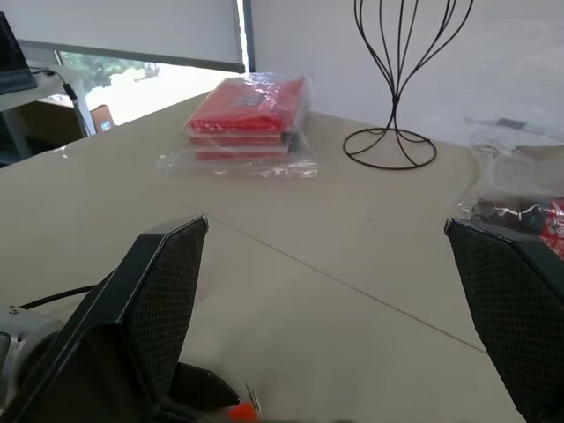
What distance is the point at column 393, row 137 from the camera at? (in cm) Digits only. 62.6
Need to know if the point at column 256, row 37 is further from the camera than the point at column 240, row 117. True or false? True
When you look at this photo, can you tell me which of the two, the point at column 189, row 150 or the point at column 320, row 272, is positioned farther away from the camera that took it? point at column 189, row 150
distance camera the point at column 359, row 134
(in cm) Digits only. 64.8
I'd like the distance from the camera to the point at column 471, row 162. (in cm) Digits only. 53.6
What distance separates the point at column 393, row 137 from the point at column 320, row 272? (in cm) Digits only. 35.8
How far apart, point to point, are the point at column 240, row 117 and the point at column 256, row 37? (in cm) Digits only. 60.1
